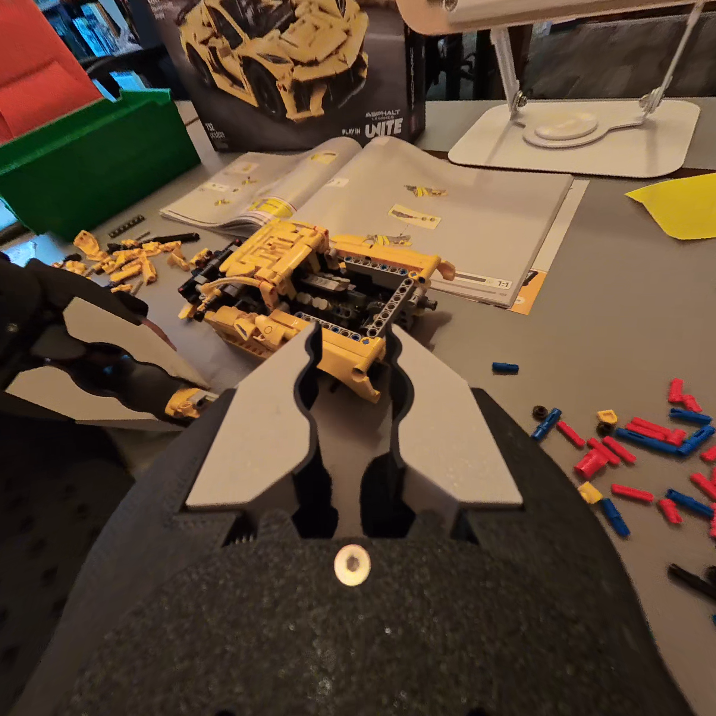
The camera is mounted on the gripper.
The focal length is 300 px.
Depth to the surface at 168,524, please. Somewhere near 2.3 inches.
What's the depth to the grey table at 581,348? Somewhere near 7.9 inches.
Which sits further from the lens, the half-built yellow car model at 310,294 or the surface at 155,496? The half-built yellow car model at 310,294 lies farther out.
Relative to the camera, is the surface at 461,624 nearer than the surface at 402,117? yes
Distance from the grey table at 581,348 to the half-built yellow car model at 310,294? That's roughly 7.5 inches.
